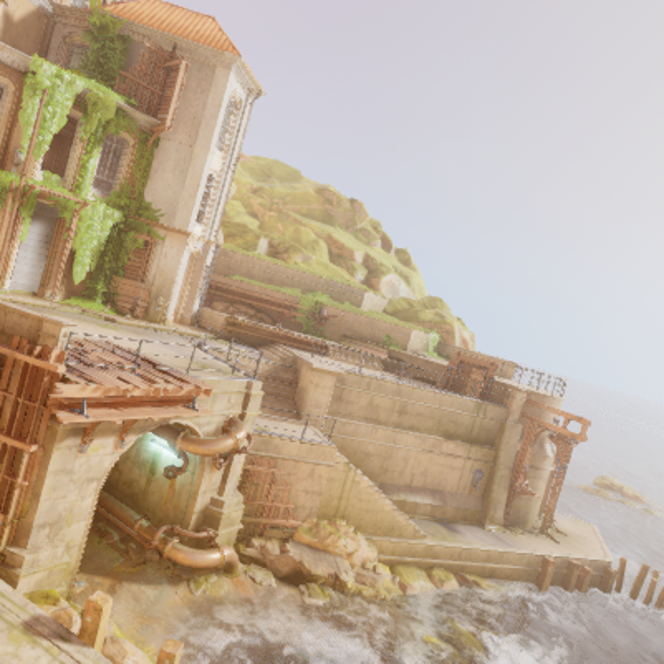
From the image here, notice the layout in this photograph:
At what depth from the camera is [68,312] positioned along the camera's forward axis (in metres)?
21.1

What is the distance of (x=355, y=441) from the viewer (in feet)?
78.2

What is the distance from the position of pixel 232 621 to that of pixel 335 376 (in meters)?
9.78

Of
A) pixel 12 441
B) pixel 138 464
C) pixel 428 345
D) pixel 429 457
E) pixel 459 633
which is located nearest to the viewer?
pixel 12 441

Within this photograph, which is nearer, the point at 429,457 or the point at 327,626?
the point at 327,626

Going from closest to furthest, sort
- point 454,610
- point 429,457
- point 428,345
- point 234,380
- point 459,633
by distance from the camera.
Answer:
1. point 234,380
2. point 459,633
3. point 454,610
4. point 429,457
5. point 428,345

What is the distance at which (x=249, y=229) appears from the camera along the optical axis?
116ft

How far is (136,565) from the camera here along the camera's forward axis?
16.4m

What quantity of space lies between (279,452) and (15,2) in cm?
2188

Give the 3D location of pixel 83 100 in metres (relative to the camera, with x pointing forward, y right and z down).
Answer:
(20.99, -10.37, -9.67)

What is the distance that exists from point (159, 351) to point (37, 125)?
10354 millimetres

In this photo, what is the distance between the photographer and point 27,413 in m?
11.5

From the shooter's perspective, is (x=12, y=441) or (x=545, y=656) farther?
(x=545, y=656)

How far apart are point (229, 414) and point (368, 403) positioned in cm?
849

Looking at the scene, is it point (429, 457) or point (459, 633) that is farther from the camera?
point (429, 457)

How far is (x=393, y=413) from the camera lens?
24703 millimetres

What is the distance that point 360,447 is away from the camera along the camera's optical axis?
78.8 ft

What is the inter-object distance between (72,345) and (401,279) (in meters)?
30.2

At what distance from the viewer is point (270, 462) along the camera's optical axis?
19278 mm

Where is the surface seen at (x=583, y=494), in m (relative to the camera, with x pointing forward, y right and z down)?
(50.18, 22.47, 14.51)

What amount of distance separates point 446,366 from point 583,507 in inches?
1099

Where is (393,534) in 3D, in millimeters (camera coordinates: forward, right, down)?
(22202, 2412, 8201)

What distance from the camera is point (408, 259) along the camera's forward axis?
45917 millimetres
